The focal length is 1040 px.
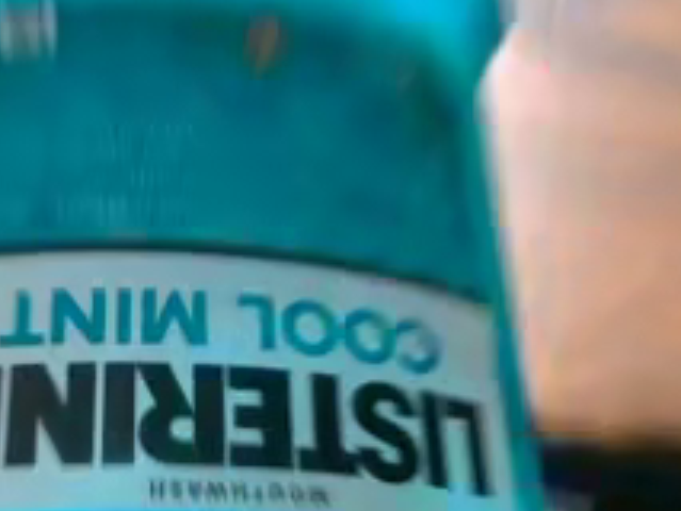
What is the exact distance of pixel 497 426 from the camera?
0.076 meters

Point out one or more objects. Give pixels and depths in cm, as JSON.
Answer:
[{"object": "blue Listerine mouthwash bottle", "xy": [193, 196], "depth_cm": 7.4}]

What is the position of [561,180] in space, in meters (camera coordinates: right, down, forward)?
(0.044, -0.015, 0.220)

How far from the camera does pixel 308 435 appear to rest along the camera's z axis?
67 mm

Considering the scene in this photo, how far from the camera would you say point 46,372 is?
65 mm

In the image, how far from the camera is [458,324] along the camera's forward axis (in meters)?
0.078

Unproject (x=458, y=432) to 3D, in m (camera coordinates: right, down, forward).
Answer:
(0.008, 0.012, 0.073)

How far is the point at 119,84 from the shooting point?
78 mm

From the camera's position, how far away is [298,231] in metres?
0.075

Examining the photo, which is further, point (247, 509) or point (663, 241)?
point (663, 241)

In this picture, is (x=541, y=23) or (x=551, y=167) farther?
(x=551, y=167)

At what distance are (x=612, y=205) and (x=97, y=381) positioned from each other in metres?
0.176

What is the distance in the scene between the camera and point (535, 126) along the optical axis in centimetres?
20.7

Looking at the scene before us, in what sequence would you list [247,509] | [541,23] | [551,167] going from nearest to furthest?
[247,509], [541,23], [551,167]

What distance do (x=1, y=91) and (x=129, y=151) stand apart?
12 mm

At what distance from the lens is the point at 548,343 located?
0.272 meters

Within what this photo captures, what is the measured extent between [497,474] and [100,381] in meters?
0.028
